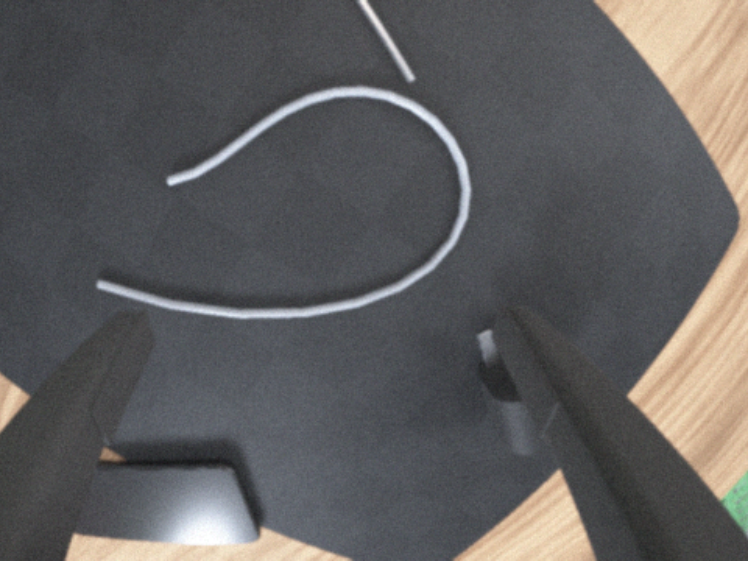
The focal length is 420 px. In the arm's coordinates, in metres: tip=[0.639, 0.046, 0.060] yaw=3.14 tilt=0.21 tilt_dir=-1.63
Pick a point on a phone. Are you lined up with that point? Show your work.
Phone: pixel (169, 502)
Going straight down, the gripper lands at: (320, 252)
Error right in the image ≈ -0.095 m
Error up in the image ≈ -0.148 m
Image right, in the arm's axes = (cos(yaw), sin(yaw)) = (cos(3.14), sin(3.14)) = (-1.000, 0.002)
Image up, in the arm's axes = (-sin(yaw), cos(yaw)) = (-0.002, -1.000)
Move = error right · image right + error up · image up = -0.095 · (-1.000, 0.002) + (-0.148) · (-0.002, -1.000) = (0.095, 0.148) m
Target = tip + move = (0.639, 0.046) + (0.095, 0.148) = (0.734, 0.194) m
Length of the move = √(0.095² + 0.148²) = 0.176 m
Lined up (within 0.02 m)? 0.176 ≥ 0.02, so no
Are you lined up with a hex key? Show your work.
Hex key: pixel (387, 39)
Going straight down, the gripper lands at: (320, 252)
Error right in the image ≈ 0.028 m
Error up in the image ≈ 0.089 m
Image right, in the arm's axes = (cos(yaw), sin(yaw)) = (cos(3.14), sin(3.14)) = (-1.000, 0.002)
Image up, in the arm's axes = (-sin(yaw), cos(yaw)) = (-0.002, -1.000)
Move = error right · image right + error up · image up = 0.028 · (-1.000, 0.002) + 0.089 · (-0.002, -1.000) = (-0.028, -0.089) m
Target = tip + move = (0.639, 0.046) + (-0.028, -0.089) = (0.611, -0.043) m
Length of the move = √((-0.028)² + (-0.089)²) = 0.093 m
Lined up (within 0.02 m)? 0.093 ≥ 0.02, so no
